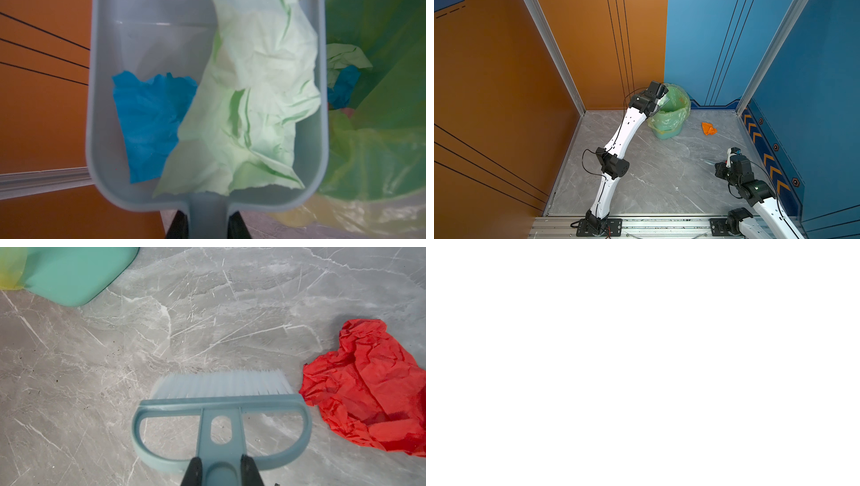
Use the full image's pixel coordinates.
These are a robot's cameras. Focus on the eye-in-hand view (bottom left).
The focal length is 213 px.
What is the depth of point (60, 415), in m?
0.314
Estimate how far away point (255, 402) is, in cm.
12.1
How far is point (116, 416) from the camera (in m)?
0.282
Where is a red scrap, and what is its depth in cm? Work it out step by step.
Position in the image: (385, 390)
Endpoints: (345, 439), (417, 364)
Span in pixels = √((417 − 345)² + (439 − 364)²) = 104 px
Physical span ≈ 8.6 cm
Depth = focal length × physical span / span in pixels = 213 × 8.6 / 104 = 17.6 cm
